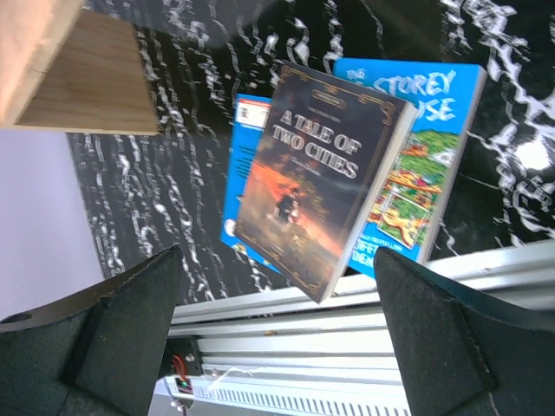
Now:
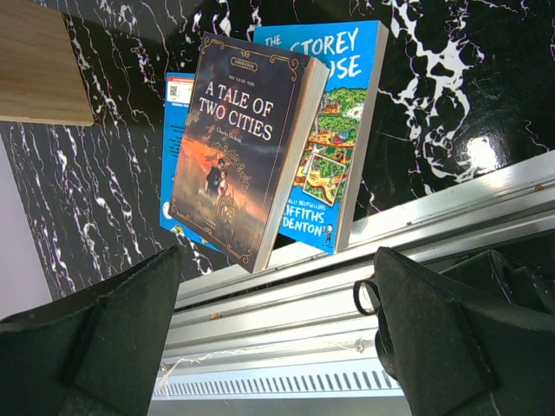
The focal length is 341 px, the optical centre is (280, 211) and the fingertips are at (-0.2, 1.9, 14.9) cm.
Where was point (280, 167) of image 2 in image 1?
[362, 206]
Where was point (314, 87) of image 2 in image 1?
[403, 130]
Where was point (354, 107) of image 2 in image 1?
[442, 152]
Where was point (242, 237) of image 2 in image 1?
[312, 268]
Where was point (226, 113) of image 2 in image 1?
[303, 145]
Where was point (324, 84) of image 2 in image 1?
[411, 124]
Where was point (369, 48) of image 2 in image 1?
[466, 94]
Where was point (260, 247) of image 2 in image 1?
[330, 279]
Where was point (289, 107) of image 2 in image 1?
[377, 149]
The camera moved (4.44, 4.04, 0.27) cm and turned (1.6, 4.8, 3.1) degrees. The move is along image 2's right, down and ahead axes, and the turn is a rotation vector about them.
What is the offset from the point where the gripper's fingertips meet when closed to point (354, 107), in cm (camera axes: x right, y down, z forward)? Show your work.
In image 1: (442, 152)
Lens distortion: small
With the camera's turn undone = (442, 152) rotated by (-1.6, -4.8, -3.1) degrees = (405, 156)
Parallax in x = 405 - 354 = 51 px
Pixels from centre = 405 - 280 = 125 px
Depth = (focal length × move right - pixels from centre × move ahead) / parallax = (341 × 4.44 - 125 × 0.27) / 51 = (1514.04 - 33.75) / 51 = 1480.29 / 51 = 29.0 cm
Right of the camera = (x - centre x) × depth / focal length = (354 - 280) × 29.0 / 341 = 6.3 cm
Down from the camera = (y - centre y) × depth / focal length = (107 - 211) × 29.0 / 341 = -8.8 cm
From the fingertips = (right, down, depth) - fingertips = (6.3, -8.8, 29.0) - (-0.2, 1.9, 14.9) = (6.5, -10.7, 14.1) cm
Would the fingertips close on that exact spot? no
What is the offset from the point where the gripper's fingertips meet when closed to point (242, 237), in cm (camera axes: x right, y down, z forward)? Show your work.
In image 1: (312, 268)
Lens distortion: small
With the camera's turn undone = (312, 268) rotated by (-1.6, -4.8, -3.1) degrees = (287, 276)
Parallax in x = 287 - 242 = 45 px
Pixels from centre = 287 - 280 = 7 px
Depth = (focal length × move right - pixels from centre × move ahead) / parallax = (341 × 4.44 - 7 × 0.27) / 45 = (1514.04 - 1.89) / 45 = 1512.15 / 45 = 33.6 cm
Right of the camera = (x - centre x) × depth / focal length = (242 - 280) × 33.6 / 341 = -3.7 cm
Down from the camera = (y - centre y) × depth / focal length = (237 - 211) × 33.6 / 341 = 2.6 cm
From the fingertips = (right, down, depth) - fingertips = (-3.7, 2.6, 33.6) - (-0.2, 1.9, 14.9) = (-3.5, 0.7, 18.7) cm
Would the fingertips close on that exact spot? no
